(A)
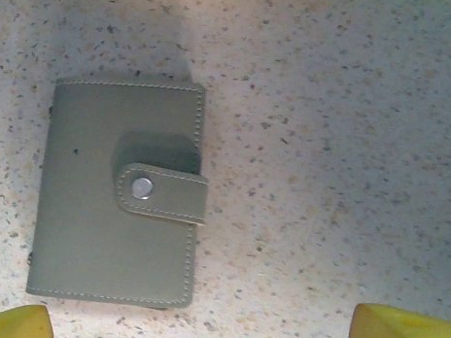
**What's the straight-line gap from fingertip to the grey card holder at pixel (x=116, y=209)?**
approx. 9.4 centimeters

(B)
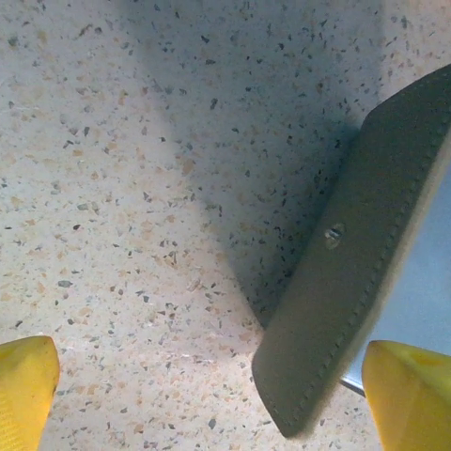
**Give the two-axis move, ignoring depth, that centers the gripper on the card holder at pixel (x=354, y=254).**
right 4.6 centimeters / up 1.2 centimeters

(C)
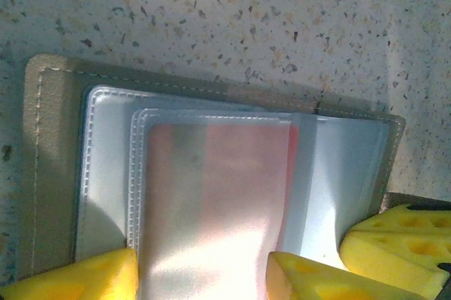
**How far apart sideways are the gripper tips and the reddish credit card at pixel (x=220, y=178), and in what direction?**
right 0.6 centimeters

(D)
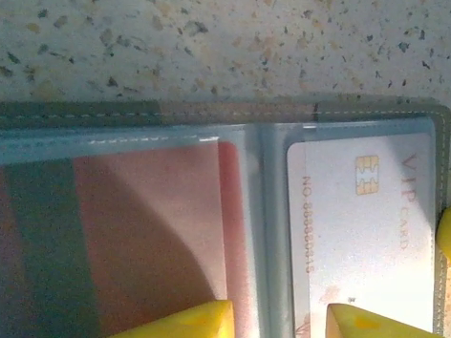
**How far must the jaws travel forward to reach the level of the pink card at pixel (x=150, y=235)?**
approx. 0.5 centimeters

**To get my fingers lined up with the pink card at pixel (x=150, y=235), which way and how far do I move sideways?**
left 3.1 centimeters

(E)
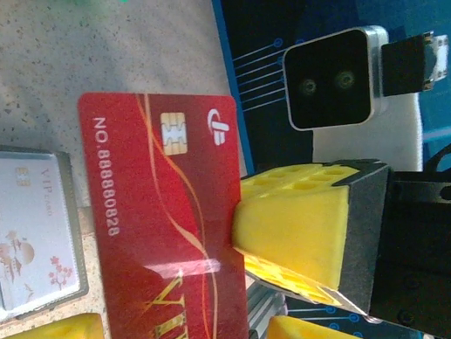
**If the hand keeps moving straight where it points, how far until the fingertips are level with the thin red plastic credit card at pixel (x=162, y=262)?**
approx. 0.8 centimeters

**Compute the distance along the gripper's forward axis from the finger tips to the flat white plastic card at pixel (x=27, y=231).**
approx. 10.6 centimeters

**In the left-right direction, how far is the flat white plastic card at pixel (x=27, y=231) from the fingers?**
left 9.5 centimeters

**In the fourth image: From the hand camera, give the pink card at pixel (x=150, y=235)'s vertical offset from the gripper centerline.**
up 2.3 centimeters

